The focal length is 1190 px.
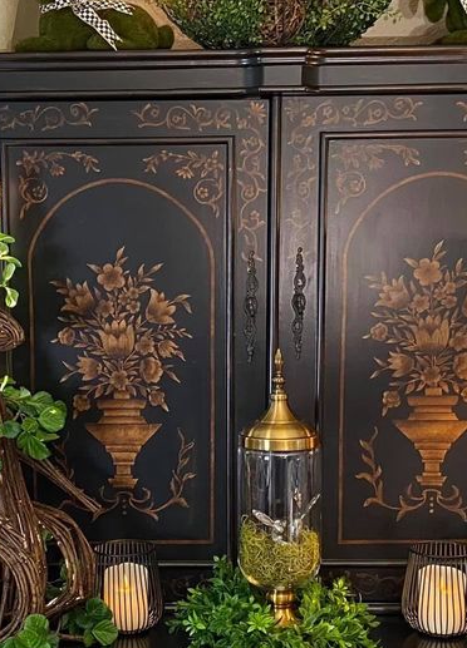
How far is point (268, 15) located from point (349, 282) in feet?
1.72

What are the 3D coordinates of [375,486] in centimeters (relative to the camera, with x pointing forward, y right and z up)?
(238, 29, -33)

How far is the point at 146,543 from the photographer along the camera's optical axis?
7.60ft

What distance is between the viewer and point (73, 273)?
2398 millimetres

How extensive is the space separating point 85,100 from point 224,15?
0.32 metres

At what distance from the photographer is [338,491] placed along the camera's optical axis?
2382mm

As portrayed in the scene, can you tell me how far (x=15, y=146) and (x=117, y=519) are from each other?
2.52ft

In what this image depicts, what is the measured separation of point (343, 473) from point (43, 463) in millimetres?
594

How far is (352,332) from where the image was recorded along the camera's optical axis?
237 cm

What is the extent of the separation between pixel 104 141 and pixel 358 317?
1.98ft

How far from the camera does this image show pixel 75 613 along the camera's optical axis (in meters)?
2.23

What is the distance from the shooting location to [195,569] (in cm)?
240

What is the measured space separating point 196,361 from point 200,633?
0.55 metres

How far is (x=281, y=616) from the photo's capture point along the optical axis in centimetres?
215

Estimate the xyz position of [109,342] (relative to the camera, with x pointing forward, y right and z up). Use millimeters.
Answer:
(2398, -246, -39)

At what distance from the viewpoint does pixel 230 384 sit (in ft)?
7.82

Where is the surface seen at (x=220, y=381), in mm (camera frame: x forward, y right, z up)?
(2388, -26, -116)

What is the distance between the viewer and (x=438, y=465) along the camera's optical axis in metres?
2.37

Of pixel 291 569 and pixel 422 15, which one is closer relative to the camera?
pixel 291 569
